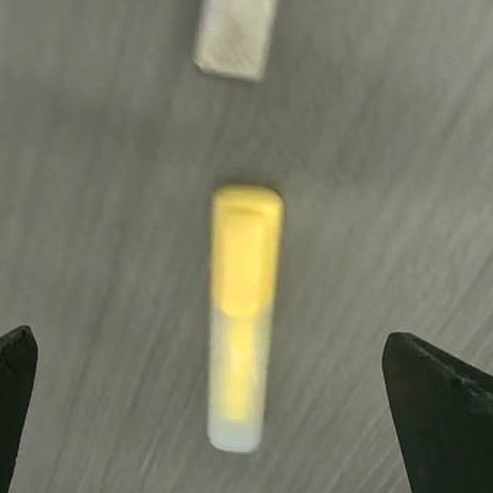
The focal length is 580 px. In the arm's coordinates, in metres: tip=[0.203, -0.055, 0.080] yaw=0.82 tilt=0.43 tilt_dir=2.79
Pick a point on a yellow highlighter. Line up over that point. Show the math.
Yellow highlighter: at (246, 212)
Going straight down, the gripper lands at: (246, 246)
Offset right in the picture ≈ 0.000 m
Offset up in the picture ≈ 0.012 m
Picture right, in the arm's axes = (cos(yaw), sin(yaw)) = (cos(0.82), sin(0.82)) = (0.682, 0.731)
Picture up, in the arm's axes = (-sin(yaw), cos(yaw)) = (-0.731, 0.682)
Move = offset right × picture right + offset up × picture up = 0.000 × (0.682, 0.731) + 0.012 × (-0.731, 0.682) = (-0.009, 0.008) m
Goal = tip + move = (0.203, -0.055) + (-0.009, 0.008) = (0.194, -0.047) m
Length of the move = √((-0.009)² + 0.008²) = 0.012 m
Already lined up (within 0.02 m)? 0.012 < 0.02, so yes
